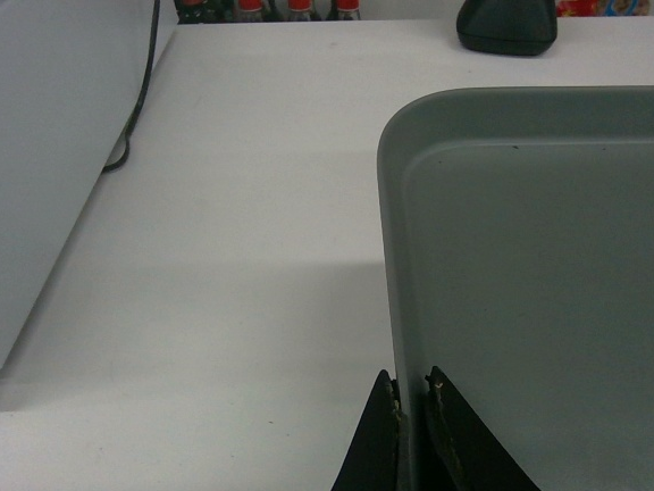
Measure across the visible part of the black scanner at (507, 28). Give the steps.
Physical span ~ 9.3 cm
Opposite edges: (457, 28), (556, 28)
Span in pixels = 556 - 457 = 99 px
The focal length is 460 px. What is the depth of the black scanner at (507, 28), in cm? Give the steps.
Distance = focal length * physical span / span in pixels = 460 * 9.3 / 99 = 43.2 cm
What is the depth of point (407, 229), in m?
0.13
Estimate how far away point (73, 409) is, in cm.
19.7
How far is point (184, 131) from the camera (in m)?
0.35
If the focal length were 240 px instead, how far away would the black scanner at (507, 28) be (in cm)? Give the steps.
Distance = focal length * physical span / span in pixels = 240 * 9.3 / 99 = 22.5 cm
